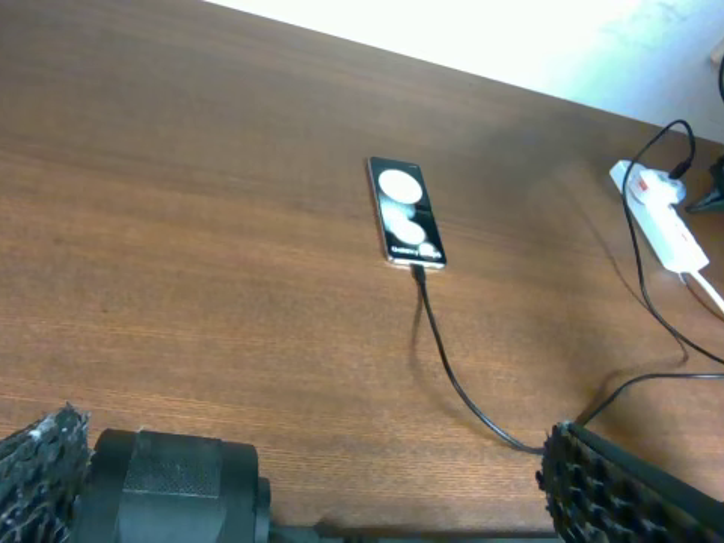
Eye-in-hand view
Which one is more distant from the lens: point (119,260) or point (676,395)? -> point (676,395)
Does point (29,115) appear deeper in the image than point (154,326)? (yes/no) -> yes
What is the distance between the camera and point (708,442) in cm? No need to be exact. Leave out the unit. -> 53
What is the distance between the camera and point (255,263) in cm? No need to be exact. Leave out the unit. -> 47
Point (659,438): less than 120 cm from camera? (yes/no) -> yes
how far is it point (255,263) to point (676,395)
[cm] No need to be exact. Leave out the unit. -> 48
